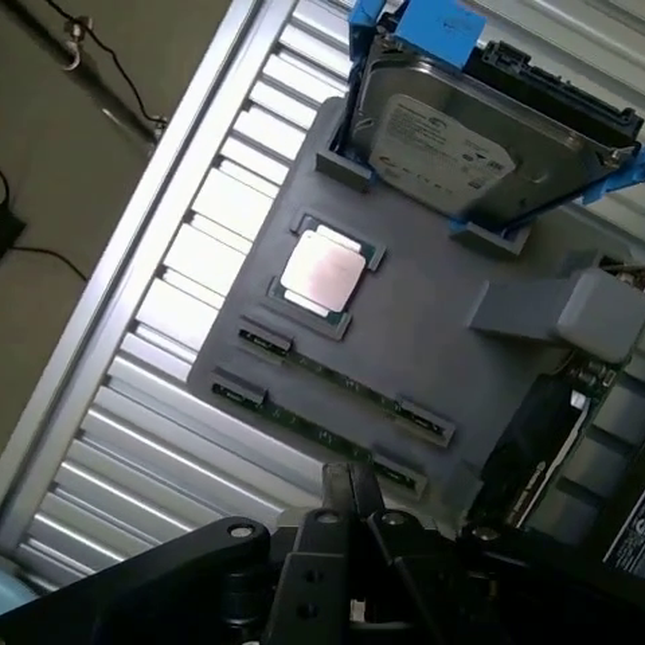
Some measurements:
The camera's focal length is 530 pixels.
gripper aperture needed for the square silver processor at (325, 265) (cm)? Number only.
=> 4.2
